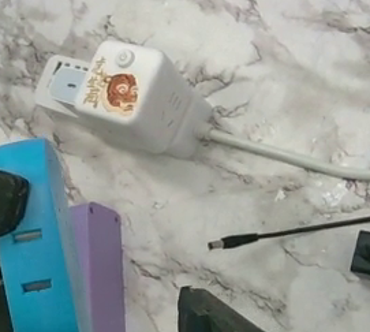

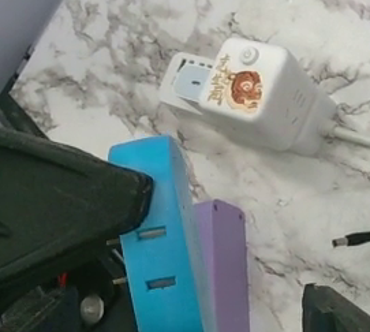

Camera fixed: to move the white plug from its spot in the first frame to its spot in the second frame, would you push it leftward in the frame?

no

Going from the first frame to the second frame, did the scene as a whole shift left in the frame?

no

